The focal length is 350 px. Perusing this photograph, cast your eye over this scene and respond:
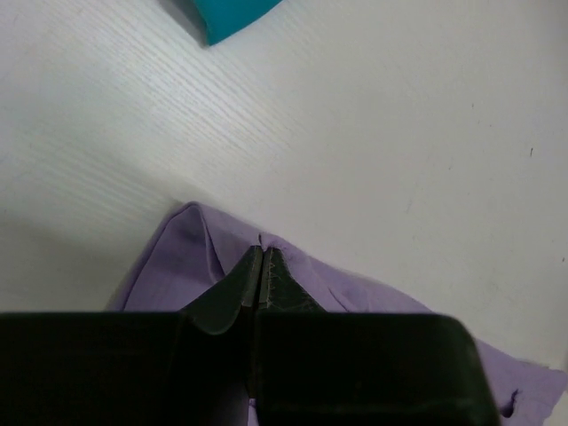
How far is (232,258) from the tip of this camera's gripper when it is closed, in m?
0.078

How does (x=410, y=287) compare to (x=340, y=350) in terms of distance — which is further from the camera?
(x=410, y=287)

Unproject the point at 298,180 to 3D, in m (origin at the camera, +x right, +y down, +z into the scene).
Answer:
(0.015, -0.025, 0.244)

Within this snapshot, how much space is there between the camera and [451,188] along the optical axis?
327 mm

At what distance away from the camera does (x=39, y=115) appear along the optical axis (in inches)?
6.52

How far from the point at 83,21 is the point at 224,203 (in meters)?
0.118

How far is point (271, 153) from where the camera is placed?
0.229 meters

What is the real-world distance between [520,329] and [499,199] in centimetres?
21.4

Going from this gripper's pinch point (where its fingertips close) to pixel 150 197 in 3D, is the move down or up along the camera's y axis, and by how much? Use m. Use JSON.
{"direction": "up", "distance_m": 0.028}

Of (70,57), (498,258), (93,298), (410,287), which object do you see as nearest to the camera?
(70,57)

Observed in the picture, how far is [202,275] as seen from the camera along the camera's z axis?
21.8cm

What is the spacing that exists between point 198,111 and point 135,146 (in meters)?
0.041

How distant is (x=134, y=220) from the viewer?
19.7cm

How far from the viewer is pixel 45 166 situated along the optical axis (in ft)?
0.561

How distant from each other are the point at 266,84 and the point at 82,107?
0.105m

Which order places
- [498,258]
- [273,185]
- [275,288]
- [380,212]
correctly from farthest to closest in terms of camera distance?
[498,258]
[380,212]
[273,185]
[275,288]

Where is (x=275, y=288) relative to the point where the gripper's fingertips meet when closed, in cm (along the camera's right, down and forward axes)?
(0.5, 0.3, -5.4)

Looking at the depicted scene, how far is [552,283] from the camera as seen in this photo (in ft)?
1.580

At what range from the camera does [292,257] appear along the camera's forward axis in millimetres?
250

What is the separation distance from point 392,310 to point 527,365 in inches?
13.21

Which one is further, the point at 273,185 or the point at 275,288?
the point at 273,185

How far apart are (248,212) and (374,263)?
13.1 cm

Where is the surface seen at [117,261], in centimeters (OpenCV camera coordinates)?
(-9.1, 2.6, 19.8)

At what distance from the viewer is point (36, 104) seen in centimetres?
16.4

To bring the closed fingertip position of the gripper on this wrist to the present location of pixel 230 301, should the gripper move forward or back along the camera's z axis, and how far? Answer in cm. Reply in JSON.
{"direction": "back", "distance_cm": 6.1}

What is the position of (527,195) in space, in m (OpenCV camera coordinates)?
(0.290, -0.024, 0.399)
